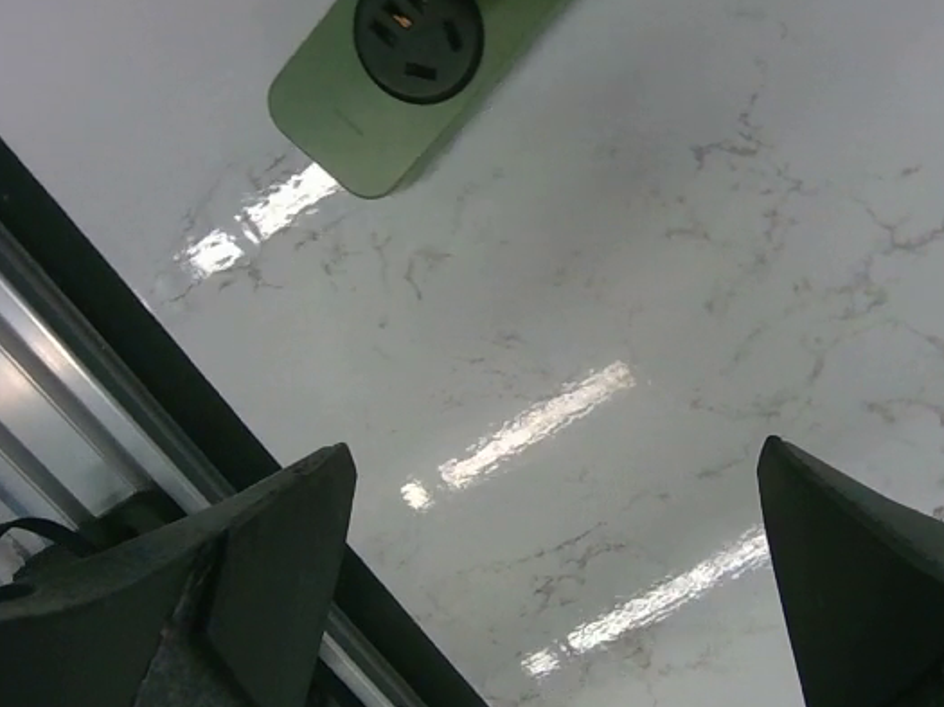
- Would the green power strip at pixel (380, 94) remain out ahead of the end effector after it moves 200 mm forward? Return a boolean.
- False
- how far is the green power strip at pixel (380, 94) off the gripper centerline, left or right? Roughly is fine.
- 52 mm to the left.
